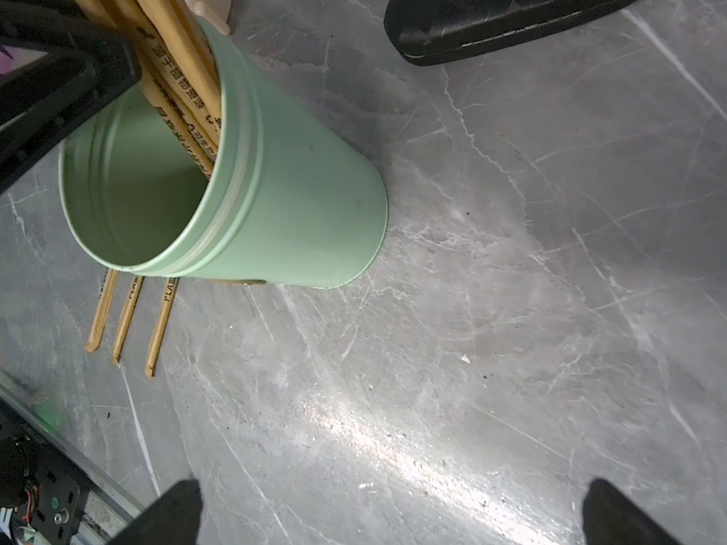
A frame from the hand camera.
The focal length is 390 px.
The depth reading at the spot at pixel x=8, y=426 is 0.440 m.
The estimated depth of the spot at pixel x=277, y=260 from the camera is 0.202 m.
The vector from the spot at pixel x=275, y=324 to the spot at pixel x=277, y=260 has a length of 0.129 m.
